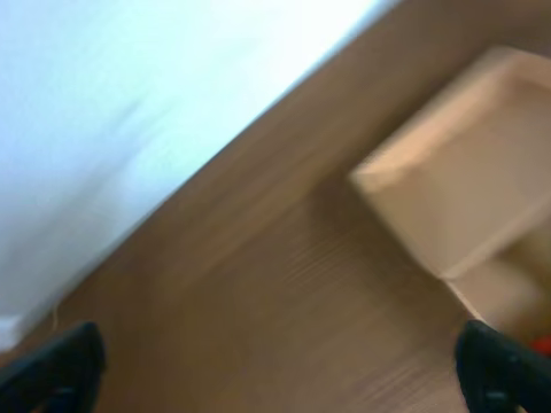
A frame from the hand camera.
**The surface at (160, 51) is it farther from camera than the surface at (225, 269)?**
No.

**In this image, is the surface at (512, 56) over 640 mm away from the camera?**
No.

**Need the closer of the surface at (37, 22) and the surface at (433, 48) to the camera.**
Going with the surface at (37, 22).

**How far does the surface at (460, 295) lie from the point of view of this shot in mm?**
400 mm from the camera.

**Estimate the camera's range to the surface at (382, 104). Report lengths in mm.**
Approximately 490 mm.

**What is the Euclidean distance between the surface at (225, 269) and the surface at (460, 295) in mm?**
Somewhere around 310 mm.

